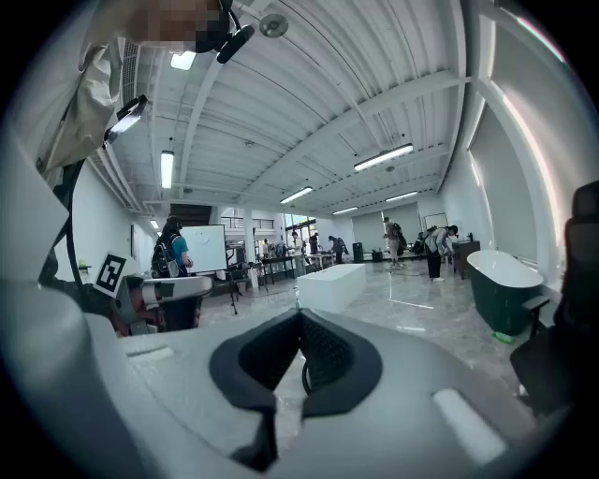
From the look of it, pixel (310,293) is 7 feet from the camera.
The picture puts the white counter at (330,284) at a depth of 6 feet.
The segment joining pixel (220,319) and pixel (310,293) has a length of 5 feet.
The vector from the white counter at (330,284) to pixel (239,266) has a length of 7 feet.
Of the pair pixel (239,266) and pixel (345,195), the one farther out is pixel (345,195).
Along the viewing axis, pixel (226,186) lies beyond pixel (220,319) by 4 feet.
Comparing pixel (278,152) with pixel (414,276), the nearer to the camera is pixel (278,152).
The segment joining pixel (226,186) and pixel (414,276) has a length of 18 feet.
